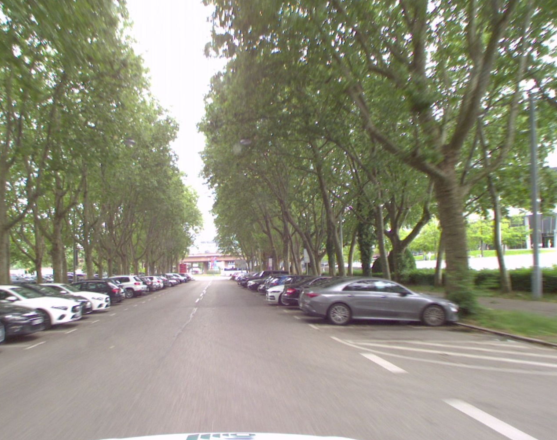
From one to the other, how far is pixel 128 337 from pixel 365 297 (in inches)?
274

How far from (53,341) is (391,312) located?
9421 mm

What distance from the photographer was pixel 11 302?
11681 mm

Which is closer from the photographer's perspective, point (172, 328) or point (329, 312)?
point (172, 328)

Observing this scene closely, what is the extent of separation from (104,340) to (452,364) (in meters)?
7.26

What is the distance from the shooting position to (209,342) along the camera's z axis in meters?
9.08

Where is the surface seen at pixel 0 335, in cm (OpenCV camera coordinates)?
(-588, 239, 805)

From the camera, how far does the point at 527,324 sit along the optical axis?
37.9 feet

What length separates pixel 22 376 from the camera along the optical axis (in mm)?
6047

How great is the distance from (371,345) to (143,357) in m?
4.65

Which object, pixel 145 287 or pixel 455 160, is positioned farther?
pixel 145 287

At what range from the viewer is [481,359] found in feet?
25.8

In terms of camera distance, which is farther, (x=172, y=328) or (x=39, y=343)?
(x=172, y=328)

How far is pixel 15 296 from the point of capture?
11.9 metres

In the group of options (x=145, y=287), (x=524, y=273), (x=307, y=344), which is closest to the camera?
(x=307, y=344)

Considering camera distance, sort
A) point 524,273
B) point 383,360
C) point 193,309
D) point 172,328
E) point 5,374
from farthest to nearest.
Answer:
1. point 524,273
2. point 193,309
3. point 172,328
4. point 383,360
5. point 5,374

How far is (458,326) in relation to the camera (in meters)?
12.7

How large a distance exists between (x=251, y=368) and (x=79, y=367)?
2.90 metres

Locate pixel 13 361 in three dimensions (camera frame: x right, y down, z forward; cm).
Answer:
(-505, 263, 723)

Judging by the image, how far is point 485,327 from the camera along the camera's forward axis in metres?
12.2

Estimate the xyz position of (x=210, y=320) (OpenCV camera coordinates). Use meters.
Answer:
(-2.21, 3.18, 13.15)

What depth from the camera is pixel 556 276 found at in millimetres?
21899

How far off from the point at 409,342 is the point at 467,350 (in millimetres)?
1223
